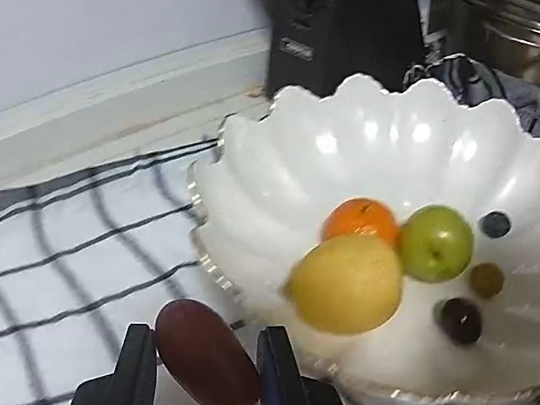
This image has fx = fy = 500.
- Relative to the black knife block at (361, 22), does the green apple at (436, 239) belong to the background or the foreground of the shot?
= the foreground
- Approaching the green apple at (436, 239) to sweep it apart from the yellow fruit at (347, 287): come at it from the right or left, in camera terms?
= left
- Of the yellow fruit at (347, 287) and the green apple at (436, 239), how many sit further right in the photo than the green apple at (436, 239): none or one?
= none
